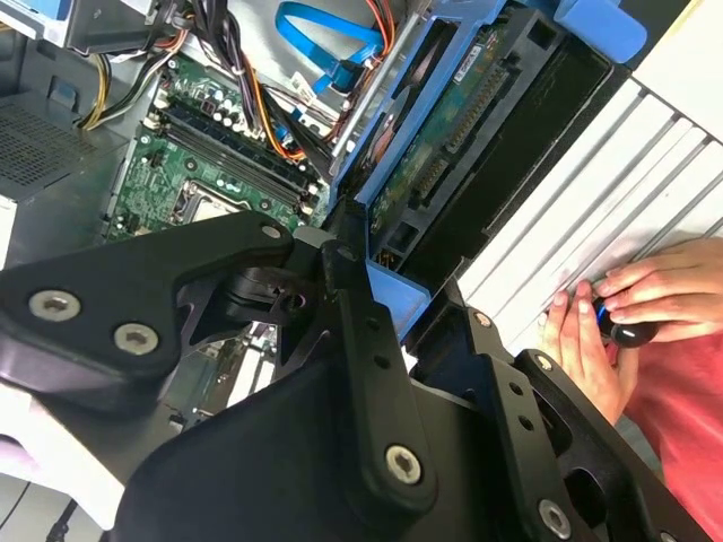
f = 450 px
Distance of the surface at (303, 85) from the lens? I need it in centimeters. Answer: It's roughly 33.3cm from the lens.
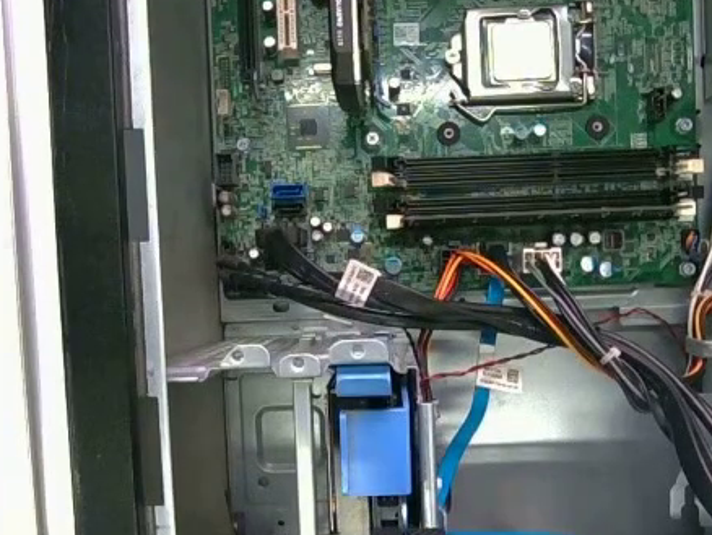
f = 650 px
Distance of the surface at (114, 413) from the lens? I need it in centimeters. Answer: It's roughly 17.8cm from the lens.
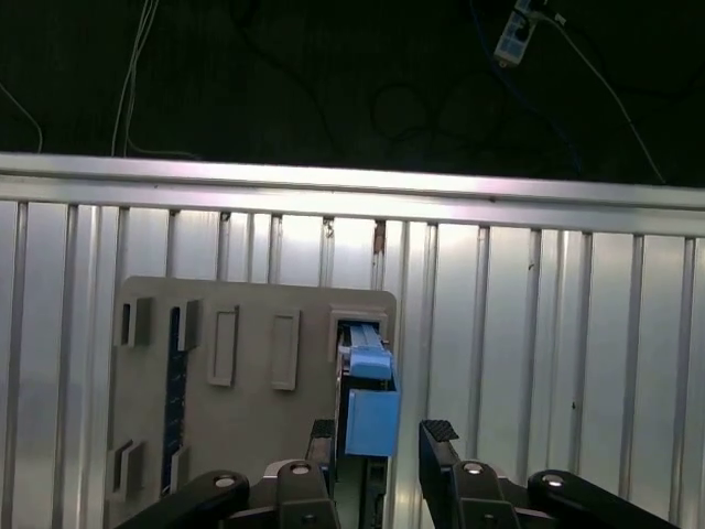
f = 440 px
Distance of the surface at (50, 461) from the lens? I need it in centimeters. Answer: It's roughly 33.7cm from the lens.
